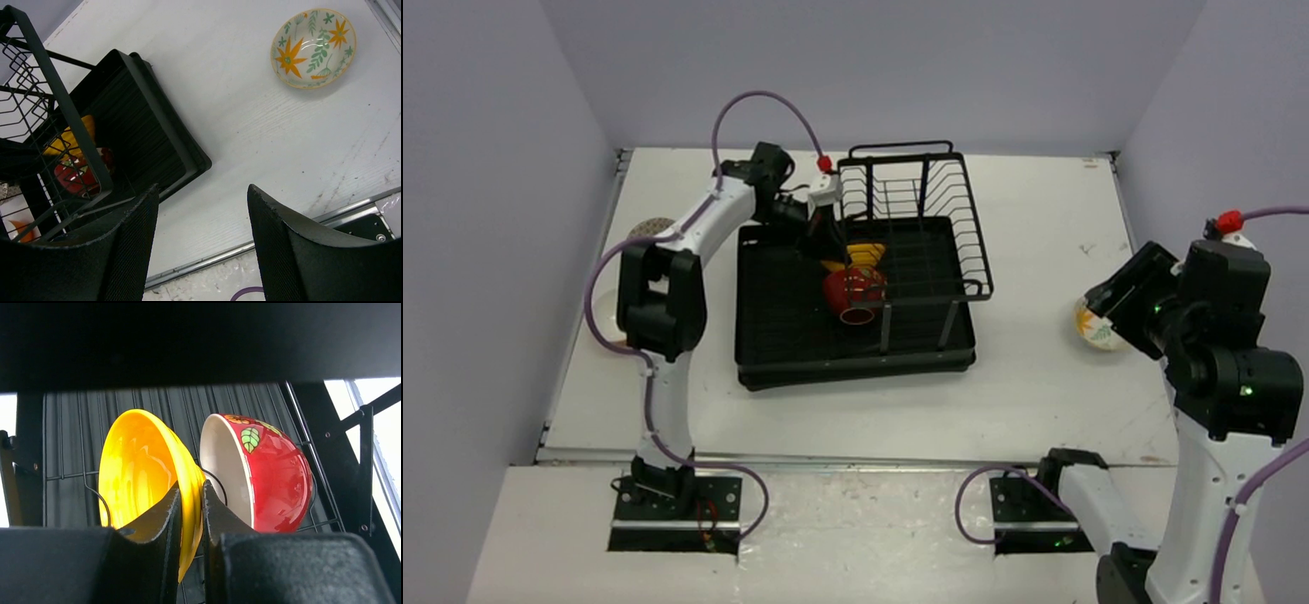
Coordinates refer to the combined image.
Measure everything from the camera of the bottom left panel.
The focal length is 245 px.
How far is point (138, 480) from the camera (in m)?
0.20
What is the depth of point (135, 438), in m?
0.18
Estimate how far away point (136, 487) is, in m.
0.20
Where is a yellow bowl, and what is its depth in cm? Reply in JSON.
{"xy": [135, 472], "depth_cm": 19.6}
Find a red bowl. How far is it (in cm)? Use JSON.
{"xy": [276, 482], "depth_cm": 14.8}
